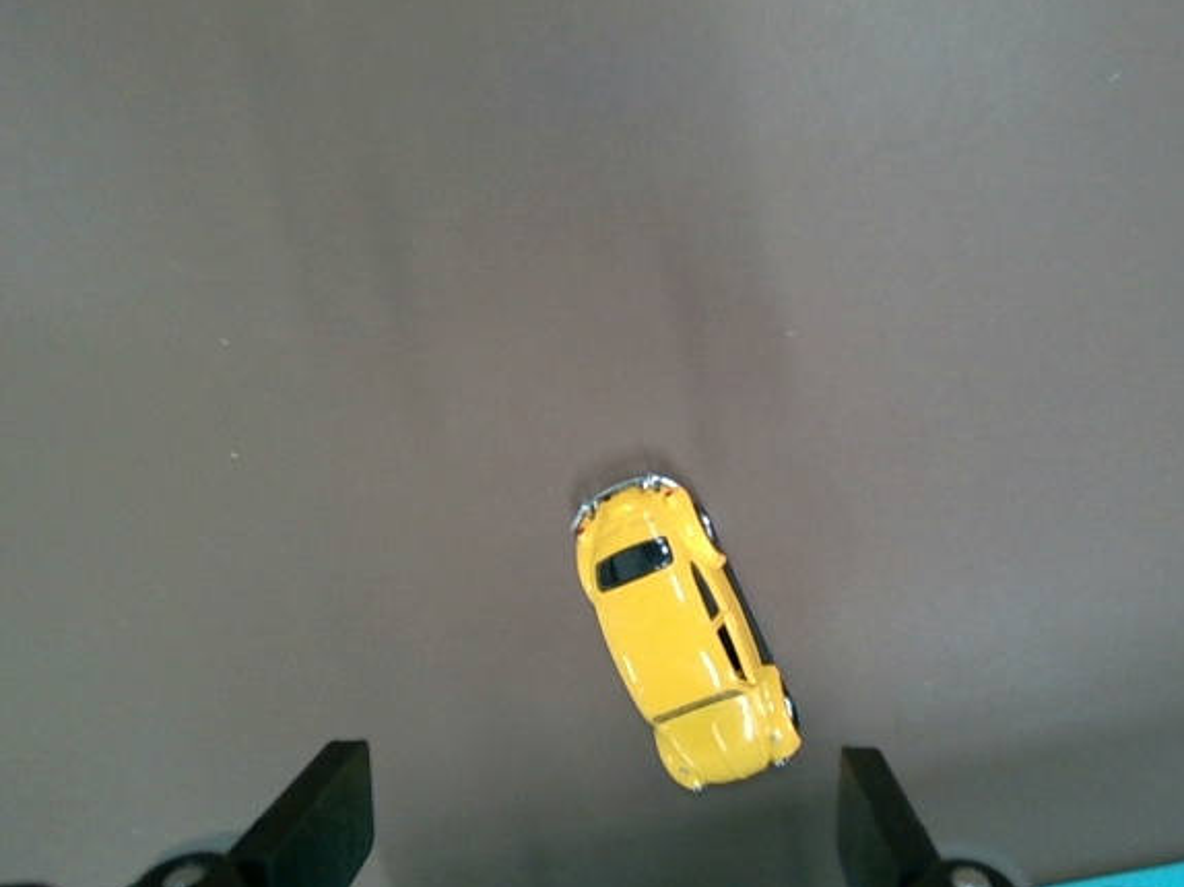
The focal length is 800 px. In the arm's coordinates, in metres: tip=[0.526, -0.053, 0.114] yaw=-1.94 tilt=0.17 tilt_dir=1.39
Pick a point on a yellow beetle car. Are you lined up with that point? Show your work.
Yellow beetle car: at (689, 650)
Spot straight below the gripper: (675, 621)
Error right in the image ~ 0.005 m
Error up in the image ~ -0.009 m
Image right, in the arm's axes = (cos(yaw), sin(yaw)) = (cos(-1.94), sin(-1.94)) = (-0.361, -0.933)
Image up, in the arm's axes = (-sin(yaw), cos(yaw)) = (0.933, -0.361)
Move = error right * image right + error up * image up = 0.005 * (-0.361, -0.933) + (-0.009) * (0.933, -0.361) = (-0.010, -0.001) m
Target = tip + move = (0.526, -0.053) + (-0.010, -0.001) = (0.516, -0.054) m
Distance to move = sqrt((-0.010)**2 + (-0.001)**2) = 0.010 m
Lined up (within 0.02 m)? 0.010 < 0.02, so yes
